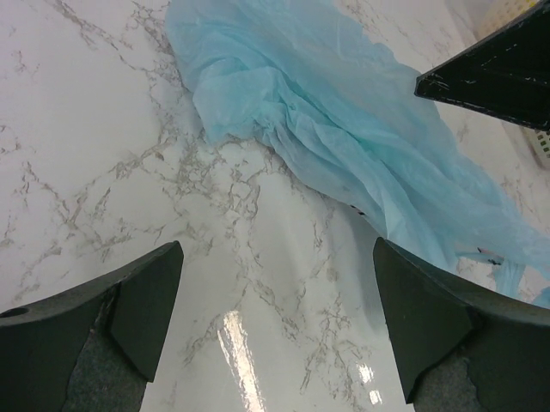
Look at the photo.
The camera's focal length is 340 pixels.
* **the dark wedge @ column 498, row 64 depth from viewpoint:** 194 millimetres
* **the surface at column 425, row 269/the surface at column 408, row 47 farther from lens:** the surface at column 408, row 47
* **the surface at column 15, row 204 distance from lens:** 217 millimetres
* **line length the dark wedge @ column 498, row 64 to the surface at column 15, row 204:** 312 millimetres
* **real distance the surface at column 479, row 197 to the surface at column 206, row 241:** 226 millimetres
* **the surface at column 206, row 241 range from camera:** 263 millimetres
